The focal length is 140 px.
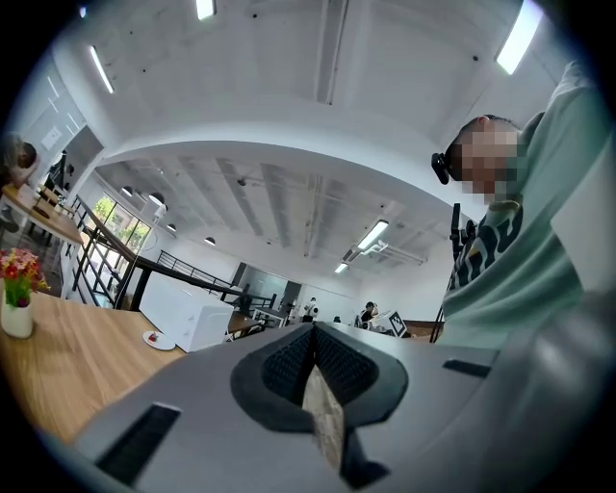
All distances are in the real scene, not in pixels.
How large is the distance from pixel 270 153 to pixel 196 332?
1294 mm

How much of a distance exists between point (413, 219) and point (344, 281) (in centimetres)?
412.3

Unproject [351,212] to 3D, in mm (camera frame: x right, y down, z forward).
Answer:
(989, -844, 3329)

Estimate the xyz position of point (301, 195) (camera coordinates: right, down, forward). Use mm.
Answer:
(-218, -1320, 3564)

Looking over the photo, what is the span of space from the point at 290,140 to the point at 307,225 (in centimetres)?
339.5

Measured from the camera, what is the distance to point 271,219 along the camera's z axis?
5260mm

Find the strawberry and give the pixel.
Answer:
(152, 335)

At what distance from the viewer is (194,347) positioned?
476 millimetres

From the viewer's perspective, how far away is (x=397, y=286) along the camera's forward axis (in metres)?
3.757

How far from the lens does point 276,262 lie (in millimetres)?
6262

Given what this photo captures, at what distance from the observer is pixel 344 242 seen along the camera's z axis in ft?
15.173

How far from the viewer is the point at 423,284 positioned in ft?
9.182

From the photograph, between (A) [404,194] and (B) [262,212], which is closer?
(A) [404,194]

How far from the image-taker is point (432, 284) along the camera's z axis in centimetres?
250.1

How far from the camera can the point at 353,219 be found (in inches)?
137.75

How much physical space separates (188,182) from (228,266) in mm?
3838

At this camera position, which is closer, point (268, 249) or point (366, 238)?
point (366, 238)

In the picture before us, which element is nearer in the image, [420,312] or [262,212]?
[420,312]
